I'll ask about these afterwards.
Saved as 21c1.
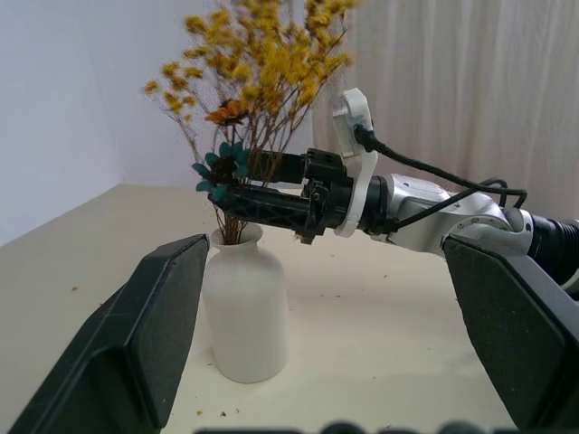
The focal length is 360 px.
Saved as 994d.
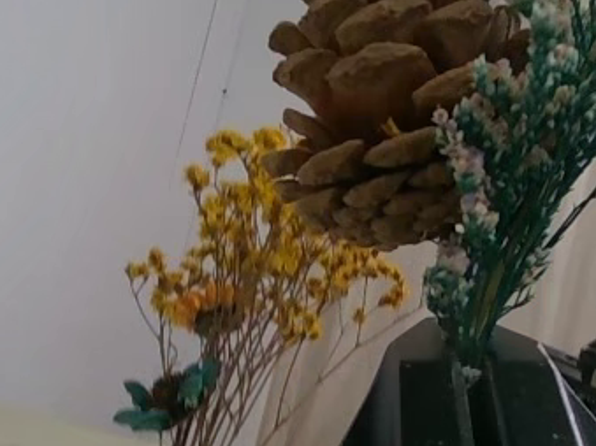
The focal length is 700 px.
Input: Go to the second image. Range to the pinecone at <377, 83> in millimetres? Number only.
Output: 105
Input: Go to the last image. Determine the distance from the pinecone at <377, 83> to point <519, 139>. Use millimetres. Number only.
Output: 32
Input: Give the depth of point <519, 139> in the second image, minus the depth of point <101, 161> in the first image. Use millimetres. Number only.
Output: -766
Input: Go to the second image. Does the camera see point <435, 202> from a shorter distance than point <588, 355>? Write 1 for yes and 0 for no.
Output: 1
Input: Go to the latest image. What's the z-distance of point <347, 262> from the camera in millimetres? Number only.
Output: 305
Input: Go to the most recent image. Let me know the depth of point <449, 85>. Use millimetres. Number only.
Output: 95
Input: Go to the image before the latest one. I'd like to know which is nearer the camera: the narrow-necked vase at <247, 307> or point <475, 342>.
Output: point <475, 342>
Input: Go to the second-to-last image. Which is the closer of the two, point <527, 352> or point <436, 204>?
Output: point <527, 352>
